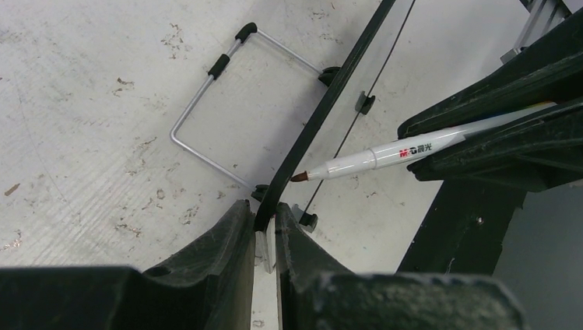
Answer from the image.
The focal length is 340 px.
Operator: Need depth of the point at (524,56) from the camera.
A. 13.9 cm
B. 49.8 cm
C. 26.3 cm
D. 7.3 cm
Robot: A
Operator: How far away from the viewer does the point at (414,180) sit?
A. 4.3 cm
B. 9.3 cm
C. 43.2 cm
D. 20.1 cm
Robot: C
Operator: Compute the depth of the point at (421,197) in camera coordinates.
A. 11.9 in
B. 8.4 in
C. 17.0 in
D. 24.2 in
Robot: C
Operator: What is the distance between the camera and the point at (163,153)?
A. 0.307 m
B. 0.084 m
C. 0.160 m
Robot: A
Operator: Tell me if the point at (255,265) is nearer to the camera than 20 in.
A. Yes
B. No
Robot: A
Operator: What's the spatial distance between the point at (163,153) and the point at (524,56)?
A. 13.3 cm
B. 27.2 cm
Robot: B
